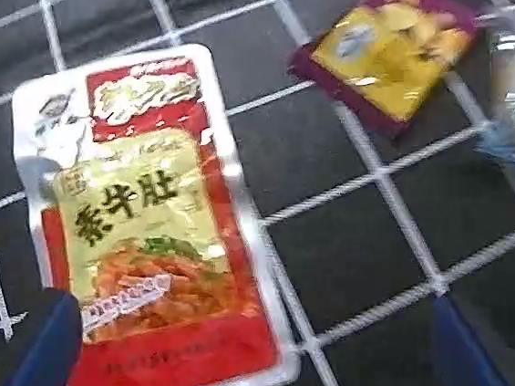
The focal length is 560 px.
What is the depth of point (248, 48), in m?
0.237
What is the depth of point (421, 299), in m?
0.188
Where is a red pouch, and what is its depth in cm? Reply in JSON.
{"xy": [153, 235], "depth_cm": 19.4}
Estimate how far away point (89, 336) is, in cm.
17.9
